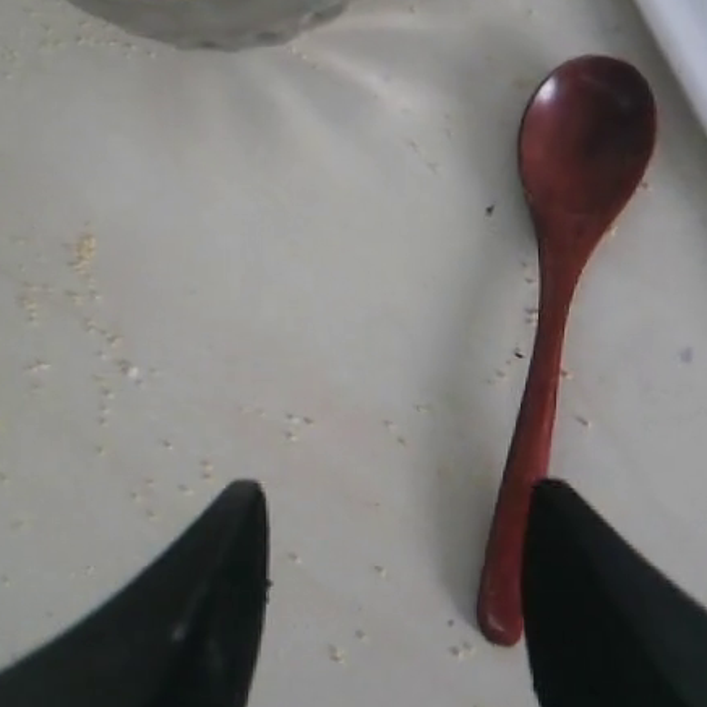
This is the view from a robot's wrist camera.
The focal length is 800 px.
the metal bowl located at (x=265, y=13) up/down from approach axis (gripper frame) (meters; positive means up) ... 0.07
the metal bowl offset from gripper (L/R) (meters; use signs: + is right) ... -0.03
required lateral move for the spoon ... right
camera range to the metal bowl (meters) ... 0.21
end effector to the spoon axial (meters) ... 0.15
